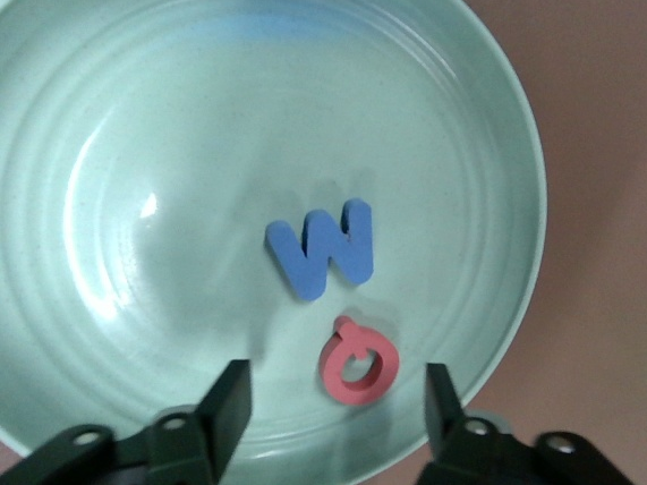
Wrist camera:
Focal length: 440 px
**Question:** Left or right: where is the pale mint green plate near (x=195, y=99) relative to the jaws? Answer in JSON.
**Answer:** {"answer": "left"}

